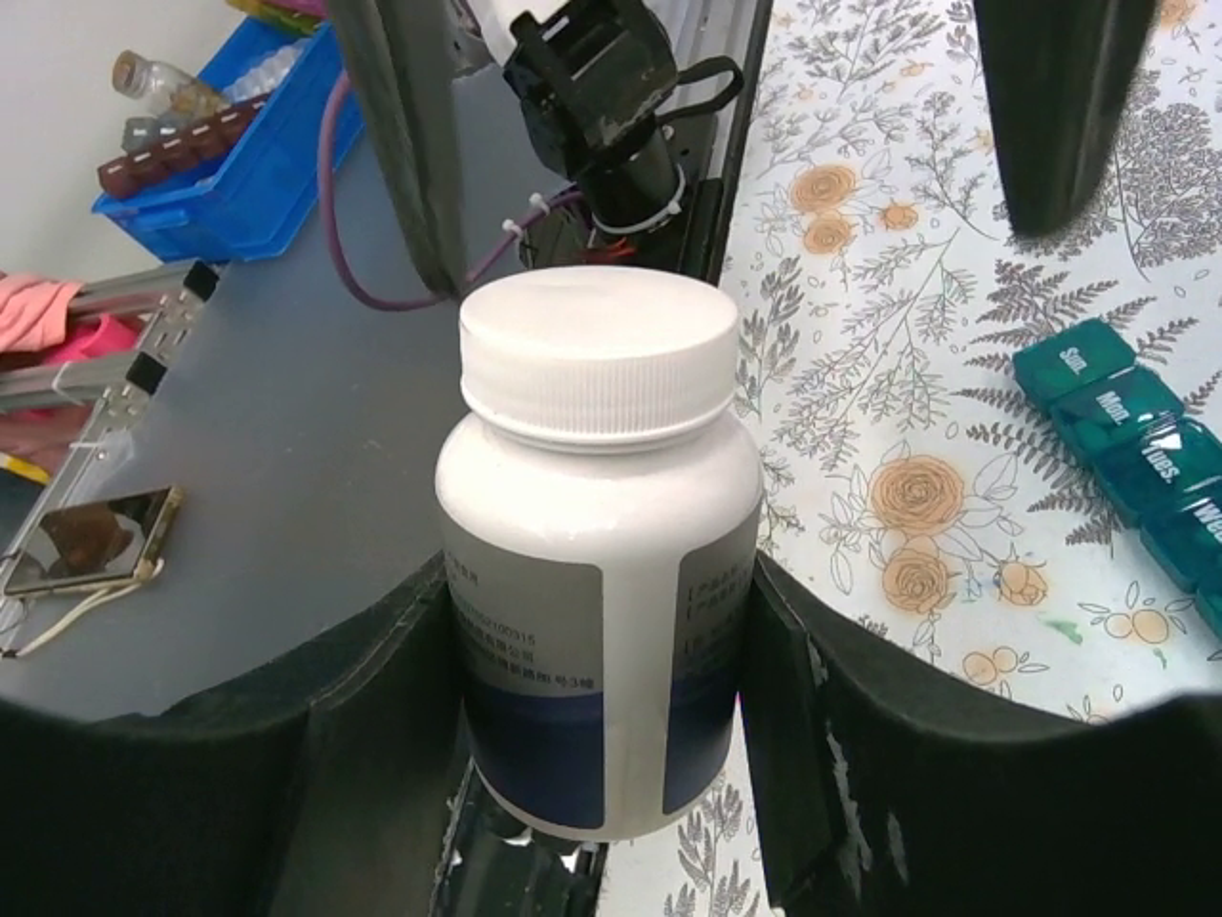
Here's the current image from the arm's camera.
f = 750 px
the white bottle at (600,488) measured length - 9.4 cm
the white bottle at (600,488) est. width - 4.5 cm
